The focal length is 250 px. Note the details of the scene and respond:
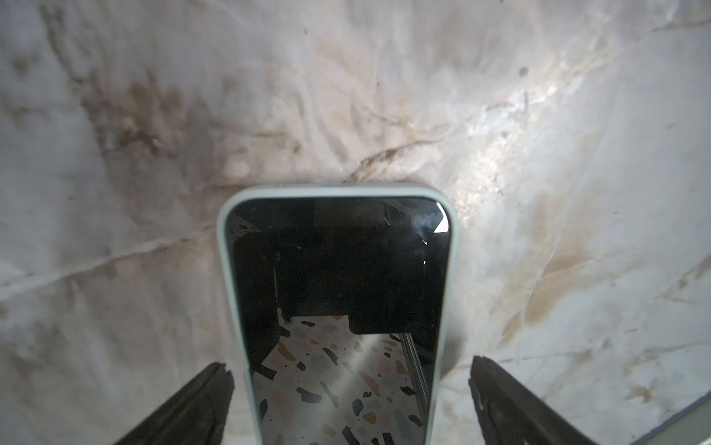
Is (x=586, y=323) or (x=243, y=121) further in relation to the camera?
(x=586, y=323)

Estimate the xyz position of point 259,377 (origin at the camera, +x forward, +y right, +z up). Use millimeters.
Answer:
(96, -35, -53)

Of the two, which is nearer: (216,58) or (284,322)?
(216,58)

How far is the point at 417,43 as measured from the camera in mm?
67

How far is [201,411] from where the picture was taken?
3.03 inches

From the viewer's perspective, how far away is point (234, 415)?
0.112 meters

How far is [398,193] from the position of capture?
7.6cm

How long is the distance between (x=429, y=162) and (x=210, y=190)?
70mm

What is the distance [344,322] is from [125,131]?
89 mm

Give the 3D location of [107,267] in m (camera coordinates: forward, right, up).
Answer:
(0.088, -0.087, -0.012)

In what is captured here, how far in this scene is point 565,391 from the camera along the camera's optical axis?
0.357ft

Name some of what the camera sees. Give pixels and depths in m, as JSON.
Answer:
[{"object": "table", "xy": [153, 115], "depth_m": 0.073}, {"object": "phone", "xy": [338, 270], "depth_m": 0.084}]

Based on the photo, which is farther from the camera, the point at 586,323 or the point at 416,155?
the point at 586,323

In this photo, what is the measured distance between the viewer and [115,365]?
4.05 inches

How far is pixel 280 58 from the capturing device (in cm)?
6.8

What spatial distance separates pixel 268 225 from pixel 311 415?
0.247 feet

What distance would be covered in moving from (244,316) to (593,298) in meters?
0.129

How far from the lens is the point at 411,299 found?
88 mm
